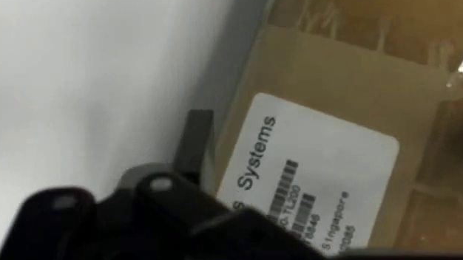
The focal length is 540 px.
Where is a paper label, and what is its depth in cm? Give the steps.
Location: (311, 164)
Edge pixels: (234, 152), (381, 203)
Span in the image = sqrt((381 - 234)**2 + (203 - 152)**2) = 156 px
Actual span ~ 5.0 cm
Depth = focal length * actual span / span in the image = 540 * 5.0 / 156 = 17.3 cm
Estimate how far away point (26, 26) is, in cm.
22.5
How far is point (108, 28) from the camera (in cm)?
23.2
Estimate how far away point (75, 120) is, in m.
0.227
